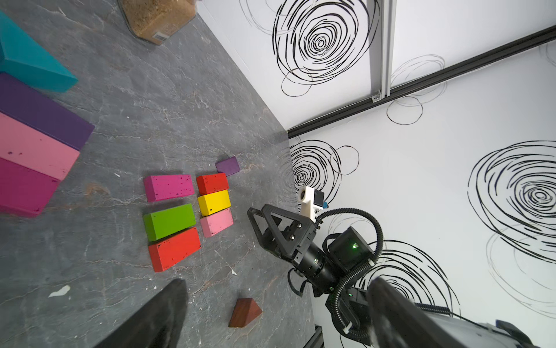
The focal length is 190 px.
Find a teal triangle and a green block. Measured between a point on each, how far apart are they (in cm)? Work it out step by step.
Teal triangle: pixel (47, 68), depth ≈ 15.7 cm
Green block: pixel (165, 222), depth ≈ 23.3 cm
Difference across the image ≈ 14.4 cm
Depth difference = 23.3 − 15.7 = 7.6 cm
Total distance = √(difference across the image² + depth difference²) = √(14.4² + 7.6²) = 16.3 cm
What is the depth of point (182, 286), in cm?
9.2
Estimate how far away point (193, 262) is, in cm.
27.2
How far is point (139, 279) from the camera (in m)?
0.206
